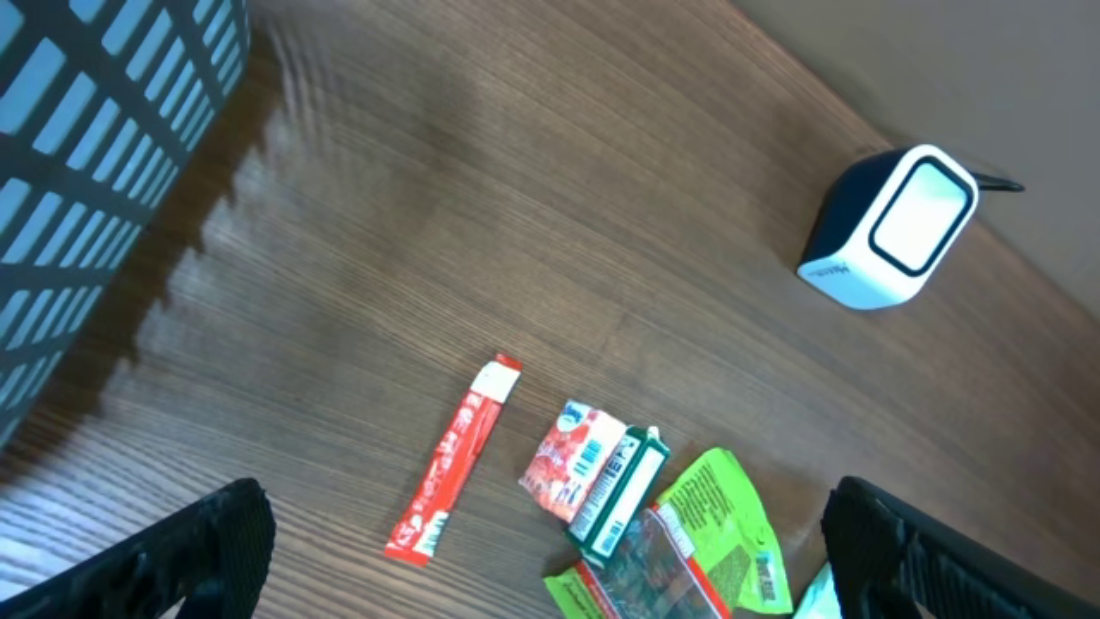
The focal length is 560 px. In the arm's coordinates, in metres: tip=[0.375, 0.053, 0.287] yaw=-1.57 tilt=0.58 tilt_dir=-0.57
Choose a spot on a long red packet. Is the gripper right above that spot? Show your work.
Long red packet: pixel (415, 539)
Where the gripper would land: (400, 369)
Offset right in the picture ≈ 0.010 m
Offset up in the picture ≈ -0.114 m
Picture right, in the arm's axes = (cos(yaw), sin(yaw)) = (cos(-1.57), sin(-1.57)) = (0.001, -1.000)
Picture up, in the arm's axes = (-sin(yaw), cos(yaw)) = (1.000, 0.001)
Move = offset right * picture right + offset up * picture up = 0.010 * (0.001, -1.000) + (-0.114) * (1.000, 0.001) = (-0.114, -0.010) m
Goal = tip + move = (0.375, 0.053) + (-0.114, -0.010) = (0.261, 0.043) m
Length of the move = sqrt((-0.114)^2 + (-0.010)^2) = 0.114 m
Lined up (within 0.02 m)? 0.114 >= 0.02, so no
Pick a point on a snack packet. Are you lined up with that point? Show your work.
Snack packet: pixel (696, 559)
Where the gripper would land: (400, 369)
Offset right in the picture ≈ 0.224 m
Offset up in the picture ≈ -0.151 m
Picture right, in the arm's axes = (cos(yaw), sin(yaw)) = (cos(-1.57), sin(-1.57)) = (0.001, -1.000)
Picture up, in the arm's axes = (-sin(yaw), cos(yaw)) = (1.000, 0.001)
Move = offset right * picture right + offset up * picture up = 0.224 * (0.001, -1.000) + (-0.151) * (1.000, 0.001) = (-0.151, -0.224) m
Goal = tip + move = (0.375, 0.053) + (-0.151, -0.224) = (0.224, -0.171) m
Length of the move = sqrt((-0.151)^2 + (-0.224)^2) = 0.270 m
Lined up (within 0.02 m)? 0.270 >= 0.02, so no
